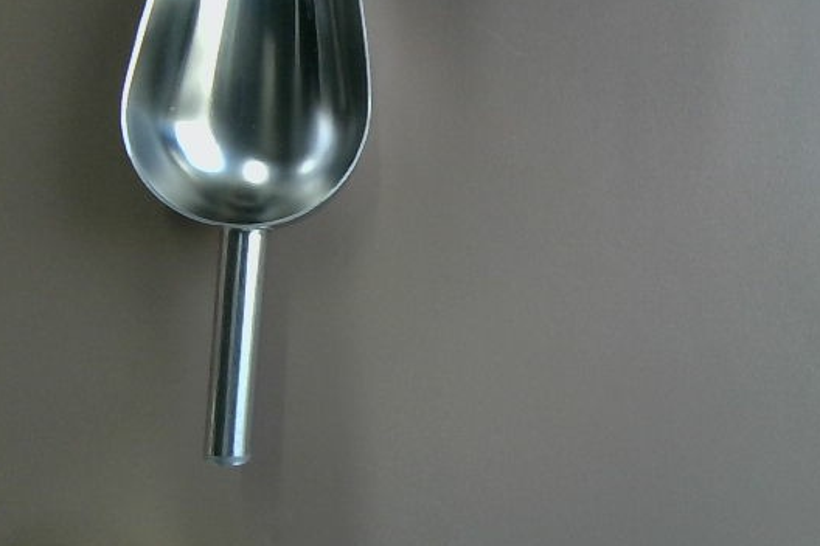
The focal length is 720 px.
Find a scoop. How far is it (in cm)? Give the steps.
Pixel: (249, 95)
Opposite edges: (142, 179), (345, 179)
Size in pixels = 345 - 142 = 203 px
True size ~ 8.0 cm
Depth = focal length * true size / size in pixels = 720 * 8.0 / 203 = 28.4 cm
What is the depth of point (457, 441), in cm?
34.1
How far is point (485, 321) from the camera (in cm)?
33.4
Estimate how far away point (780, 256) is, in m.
0.331
